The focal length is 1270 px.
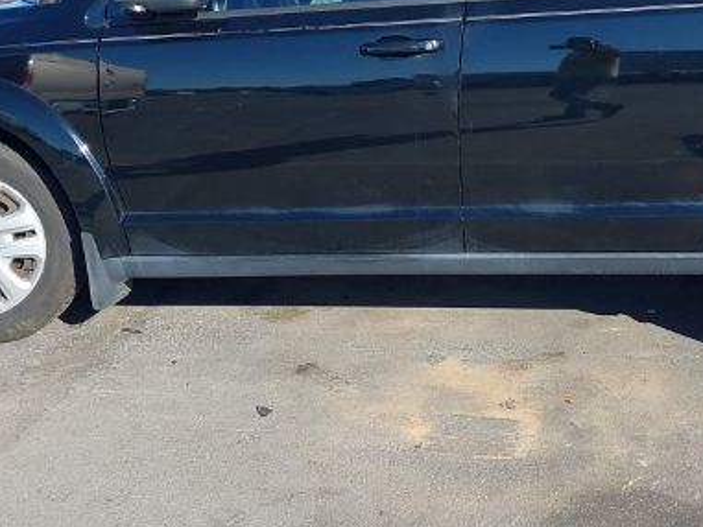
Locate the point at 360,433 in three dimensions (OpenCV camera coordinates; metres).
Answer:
(0.03, 0.55, 4.20)

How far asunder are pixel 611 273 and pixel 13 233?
2.19 metres

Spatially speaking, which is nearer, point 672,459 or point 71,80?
point 672,459

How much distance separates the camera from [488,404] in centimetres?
435

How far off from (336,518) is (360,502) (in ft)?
0.35

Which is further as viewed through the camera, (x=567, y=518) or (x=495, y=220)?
(x=495, y=220)

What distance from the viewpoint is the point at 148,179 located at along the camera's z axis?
15.3 ft

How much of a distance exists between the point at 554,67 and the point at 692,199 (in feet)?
2.22

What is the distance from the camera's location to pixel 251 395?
452 cm

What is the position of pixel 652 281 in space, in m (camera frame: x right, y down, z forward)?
(1.30, 0.08, 5.43)

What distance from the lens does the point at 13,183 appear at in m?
4.75

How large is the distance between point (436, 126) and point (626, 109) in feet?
2.14

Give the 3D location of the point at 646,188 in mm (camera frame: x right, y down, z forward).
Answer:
(1023, -256, 4334)

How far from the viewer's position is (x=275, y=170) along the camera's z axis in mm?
4525

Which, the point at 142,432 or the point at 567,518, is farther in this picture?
the point at 142,432

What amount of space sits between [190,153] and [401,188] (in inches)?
30.0

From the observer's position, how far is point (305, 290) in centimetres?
550

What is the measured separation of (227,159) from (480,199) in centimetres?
91

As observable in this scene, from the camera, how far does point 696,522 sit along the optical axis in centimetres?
356

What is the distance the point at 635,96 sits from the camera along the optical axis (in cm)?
421

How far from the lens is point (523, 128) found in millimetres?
4303
